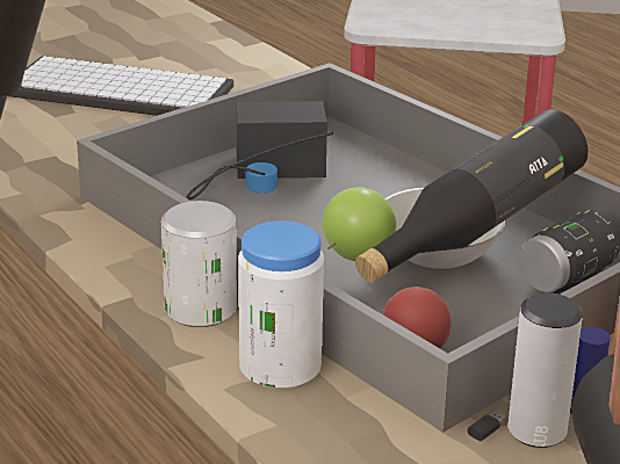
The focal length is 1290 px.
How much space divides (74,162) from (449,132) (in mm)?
474

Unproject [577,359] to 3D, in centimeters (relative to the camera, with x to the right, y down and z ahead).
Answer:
(24.2, 11.5, 116.7)

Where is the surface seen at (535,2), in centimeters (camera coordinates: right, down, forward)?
(47.8, -48.6, 271.8)

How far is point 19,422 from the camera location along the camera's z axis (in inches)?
85.85

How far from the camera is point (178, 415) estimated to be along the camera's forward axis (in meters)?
2.203

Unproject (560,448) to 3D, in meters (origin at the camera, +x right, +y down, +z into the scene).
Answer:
(0.223, 0.193, 1.151)

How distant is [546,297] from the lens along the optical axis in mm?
1119

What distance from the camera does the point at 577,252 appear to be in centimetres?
135.1

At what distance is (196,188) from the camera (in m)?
1.563

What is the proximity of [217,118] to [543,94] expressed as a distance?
3.589 feet

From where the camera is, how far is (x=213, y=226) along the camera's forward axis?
1.272 meters

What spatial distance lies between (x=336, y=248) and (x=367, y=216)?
0.054 m

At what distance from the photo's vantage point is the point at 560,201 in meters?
1.501

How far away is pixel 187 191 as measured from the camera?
1571mm

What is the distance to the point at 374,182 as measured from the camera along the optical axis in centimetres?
160.2
